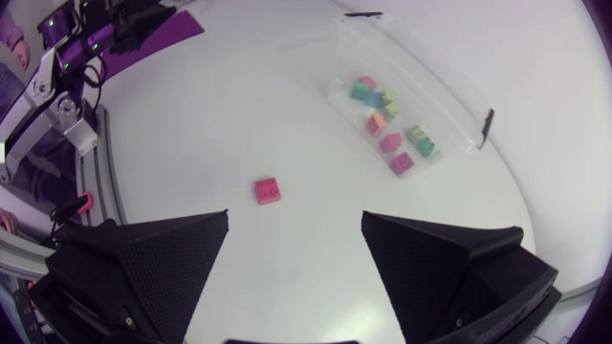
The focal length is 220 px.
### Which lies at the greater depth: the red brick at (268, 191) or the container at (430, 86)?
The container, I'd say.

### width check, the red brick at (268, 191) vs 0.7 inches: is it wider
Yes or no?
yes

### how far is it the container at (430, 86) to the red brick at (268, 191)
That's roughly 0.366 meters.

